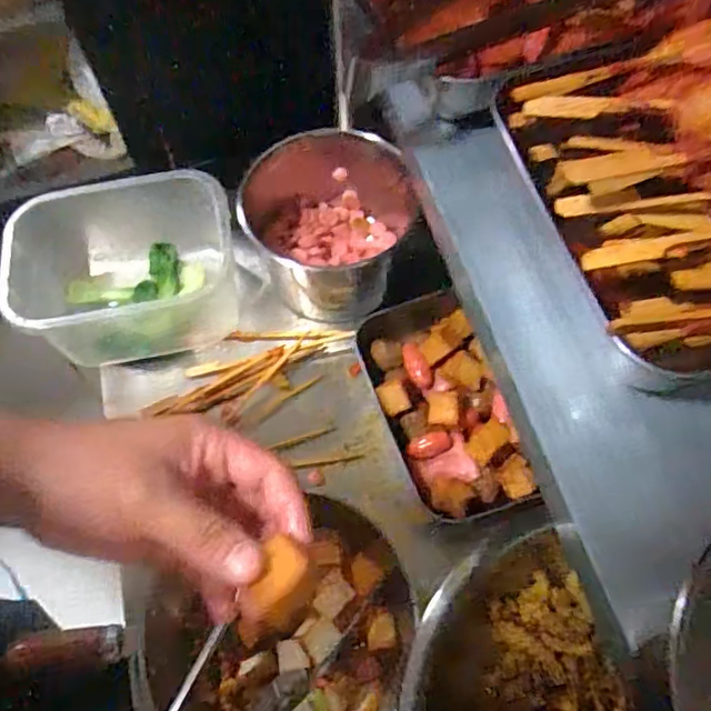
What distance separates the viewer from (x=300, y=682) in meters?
0.446

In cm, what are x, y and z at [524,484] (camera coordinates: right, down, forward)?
(13.2, 10.1, 50.2)

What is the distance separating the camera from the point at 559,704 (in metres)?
0.438

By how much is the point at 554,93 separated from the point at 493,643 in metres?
0.362

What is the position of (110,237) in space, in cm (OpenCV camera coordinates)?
(-23.7, -11.4, 61.4)

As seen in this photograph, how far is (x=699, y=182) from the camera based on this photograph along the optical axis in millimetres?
266

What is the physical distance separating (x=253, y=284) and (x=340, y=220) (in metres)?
0.122

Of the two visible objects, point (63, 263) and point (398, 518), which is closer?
point (398, 518)

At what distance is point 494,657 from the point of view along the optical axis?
453mm

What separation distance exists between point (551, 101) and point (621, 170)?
66 mm

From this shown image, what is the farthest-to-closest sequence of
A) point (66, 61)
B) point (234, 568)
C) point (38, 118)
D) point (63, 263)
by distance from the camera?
point (38, 118)
point (66, 61)
point (63, 263)
point (234, 568)

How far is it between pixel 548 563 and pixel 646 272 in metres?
0.263

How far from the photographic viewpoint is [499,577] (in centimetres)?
47.1

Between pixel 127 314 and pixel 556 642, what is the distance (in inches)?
15.77

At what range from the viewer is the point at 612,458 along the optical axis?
299 millimetres

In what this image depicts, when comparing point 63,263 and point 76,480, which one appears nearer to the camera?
point 76,480

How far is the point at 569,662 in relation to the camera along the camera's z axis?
44.9 cm

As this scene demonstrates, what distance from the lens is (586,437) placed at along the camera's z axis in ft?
0.999

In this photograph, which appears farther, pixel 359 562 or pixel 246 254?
pixel 246 254

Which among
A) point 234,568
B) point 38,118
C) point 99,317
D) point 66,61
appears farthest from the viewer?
point 38,118

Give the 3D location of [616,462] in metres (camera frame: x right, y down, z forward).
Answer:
(0.120, 0.049, 0.298)

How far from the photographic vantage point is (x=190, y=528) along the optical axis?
27.2 centimetres
